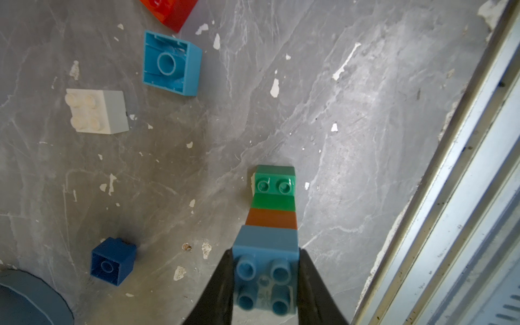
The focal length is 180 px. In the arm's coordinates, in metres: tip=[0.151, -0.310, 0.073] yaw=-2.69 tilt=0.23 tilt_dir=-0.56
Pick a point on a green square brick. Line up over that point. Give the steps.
Green square brick: pixel (275, 178)
Where the gripper would land: (261, 260)
Gap right in the picture ≈ 0.005 m
Gap up in the picture ≈ 0.026 m
Picture right, in the arm's axes = (cos(yaw), sin(yaw)) = (cos(-2.69), sin(-2.69)) = (-0.900, -0.436)
Picture up, in the arm's axes = (-sin(yaw), cos(yaw)) = (0.436, -0.900)
Move = gap right × picture right + gap up × picture up = 0.005 × (-0.900, -0.436) + 0.026 × (0.436, -0.900) = (0.007, -0.026) m
New position = tip + move = (0.151, -0.310) + (0.007, -0.026) = (0.158, -0.336) m
Distance to move = √(0.007² + (-0.026)²) = 0.027 m
Lined up before the move (within 0.02 m)? 0.027 ≥ 0.02, so no
